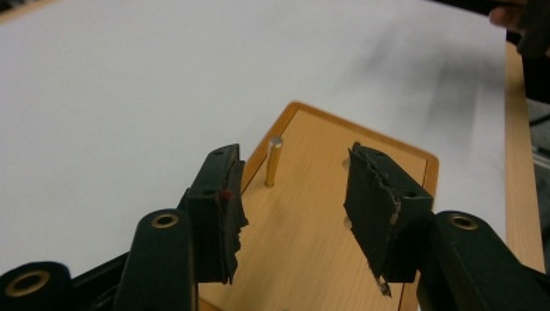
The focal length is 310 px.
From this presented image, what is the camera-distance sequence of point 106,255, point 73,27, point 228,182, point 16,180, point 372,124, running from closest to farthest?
point 228,182, point 106,255, point 16,180, point 372,124, point 73,27

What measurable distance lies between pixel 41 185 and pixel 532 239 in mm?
348

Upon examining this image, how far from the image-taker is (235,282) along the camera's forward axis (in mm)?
156

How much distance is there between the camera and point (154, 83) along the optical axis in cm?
28.1

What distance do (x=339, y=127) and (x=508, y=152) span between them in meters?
0.164

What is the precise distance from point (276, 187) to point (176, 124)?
10.9 cm

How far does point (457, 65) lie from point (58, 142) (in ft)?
1.321

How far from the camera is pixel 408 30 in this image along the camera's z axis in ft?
1.289

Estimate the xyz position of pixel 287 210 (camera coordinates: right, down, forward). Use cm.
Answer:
(0.8, 3.3, 18.5)

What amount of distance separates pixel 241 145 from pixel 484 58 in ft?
1.047

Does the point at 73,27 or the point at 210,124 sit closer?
the point at 210,124

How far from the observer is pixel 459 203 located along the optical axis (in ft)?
0.748

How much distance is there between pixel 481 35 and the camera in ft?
1.317

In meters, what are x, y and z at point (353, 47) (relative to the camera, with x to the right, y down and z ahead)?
(0.090, -0.124, 0.355)

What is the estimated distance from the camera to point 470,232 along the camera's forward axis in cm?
6.6

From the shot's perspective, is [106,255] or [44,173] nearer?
[106,255]

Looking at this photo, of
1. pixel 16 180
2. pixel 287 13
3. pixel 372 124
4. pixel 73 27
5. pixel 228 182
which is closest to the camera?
pixel 228 182

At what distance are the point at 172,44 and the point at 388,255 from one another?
0.319m

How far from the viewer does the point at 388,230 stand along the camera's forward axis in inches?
2.88

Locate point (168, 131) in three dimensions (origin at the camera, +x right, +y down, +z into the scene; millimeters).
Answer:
(-87, -19, 245)

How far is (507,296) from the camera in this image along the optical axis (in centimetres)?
5.1

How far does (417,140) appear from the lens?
26.7 centimetres

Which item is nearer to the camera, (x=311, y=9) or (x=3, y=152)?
(x=3, y=152)
